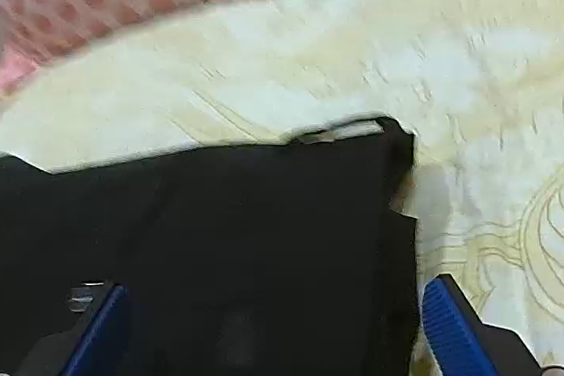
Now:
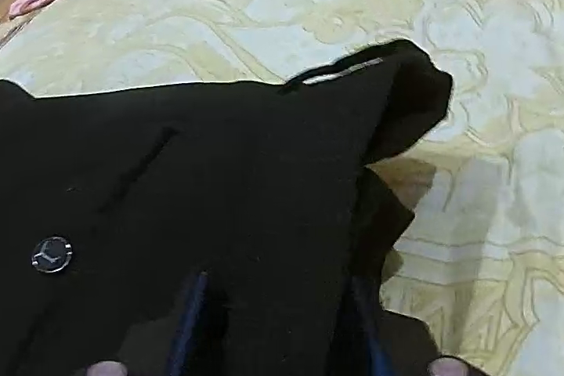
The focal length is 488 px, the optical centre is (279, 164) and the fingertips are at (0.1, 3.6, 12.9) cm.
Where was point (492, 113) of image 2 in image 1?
[438, 130]
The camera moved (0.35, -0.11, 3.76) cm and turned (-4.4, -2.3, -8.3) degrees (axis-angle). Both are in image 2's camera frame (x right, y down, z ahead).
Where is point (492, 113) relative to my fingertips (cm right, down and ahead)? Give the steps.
In image 1: (438, 130)
Lens distortion: too large to triangulate
Depth: about 16.8 cm
Right of the camera: about 7.9 cm
Down from the camera: about -1.9 cm
Offset = (right, down, depth) - fingertips = (7.9, -1.9, 16.8) - (0.1, 3.6, 12.9) = (7.8, -5.5, 3.9) cm
Between the fingers? no
